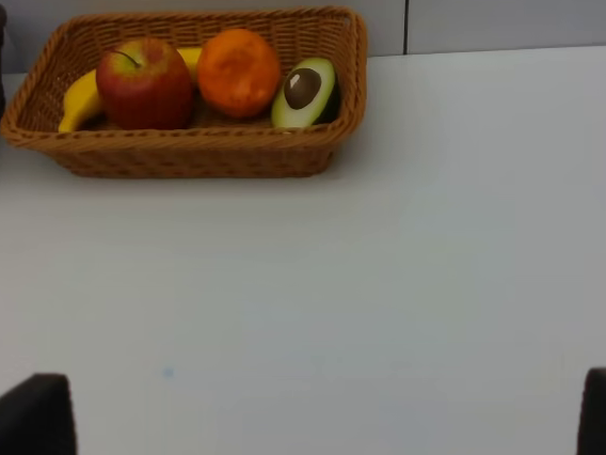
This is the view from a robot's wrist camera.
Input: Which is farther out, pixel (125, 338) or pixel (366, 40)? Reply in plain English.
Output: Comparing pixel (366, 40) and pixel (125, 338), the more distant object is pixel (366, 40).
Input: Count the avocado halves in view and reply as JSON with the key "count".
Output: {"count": 1}
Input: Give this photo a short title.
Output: Fruit Basket on a White Table
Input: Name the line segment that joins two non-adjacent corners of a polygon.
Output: A segment joining two non-adjacent corners of a polygon is called a diagonal.
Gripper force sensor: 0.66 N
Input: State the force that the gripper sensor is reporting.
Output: The gripper force sensor is reporting 0.66 N.
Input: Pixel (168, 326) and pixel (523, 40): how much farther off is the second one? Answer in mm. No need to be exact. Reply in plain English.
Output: Along the optical axis, pixel (523, 40) is offset behind pixel (168, 326) by 187 millimeters.
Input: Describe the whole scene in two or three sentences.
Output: A brown wicker basket sits near the back of a white table, holding an apple, an orange fruit, a yellow banana-like fruit and a cut avocado. The rest of the tabletop is mostly bare. Dark shapes, probably the gripper's fingers, show at the lower left and right edges.
